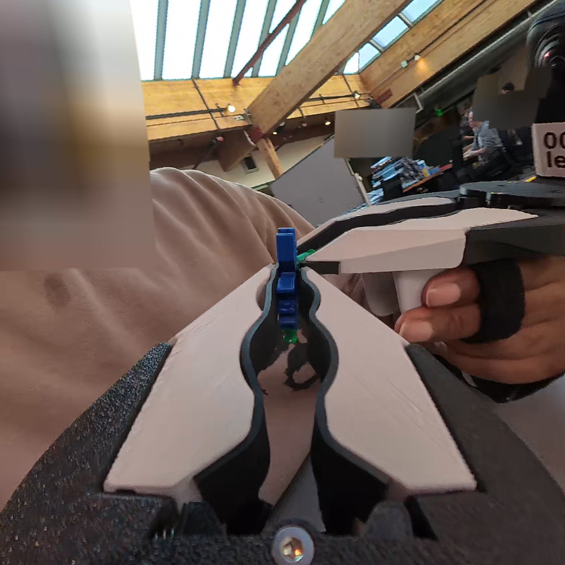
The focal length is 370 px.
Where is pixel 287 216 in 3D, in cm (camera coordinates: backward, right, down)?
(-44.8, 0.6, -7.5)

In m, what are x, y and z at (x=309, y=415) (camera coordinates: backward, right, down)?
(-0.331, 0.025, 0.123)

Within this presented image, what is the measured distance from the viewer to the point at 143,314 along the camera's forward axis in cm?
29.5

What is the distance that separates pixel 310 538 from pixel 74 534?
0.118 ft

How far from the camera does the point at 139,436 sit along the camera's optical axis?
7.0 cm

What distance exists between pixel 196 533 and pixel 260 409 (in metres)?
0.026

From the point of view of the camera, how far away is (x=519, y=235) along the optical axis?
0.484ft

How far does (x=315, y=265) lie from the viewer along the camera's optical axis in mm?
153

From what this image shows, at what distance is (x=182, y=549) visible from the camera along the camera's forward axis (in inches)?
1.94

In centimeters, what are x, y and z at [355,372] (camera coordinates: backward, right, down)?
(-8.5, 1.7, 2.1)

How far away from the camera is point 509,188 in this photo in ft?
0.660

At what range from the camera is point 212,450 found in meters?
0.067

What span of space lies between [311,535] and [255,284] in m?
0.080

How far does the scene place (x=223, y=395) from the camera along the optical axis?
80 mm

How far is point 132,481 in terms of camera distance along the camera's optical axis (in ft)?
0.204

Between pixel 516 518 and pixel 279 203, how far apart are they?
1.418 feet
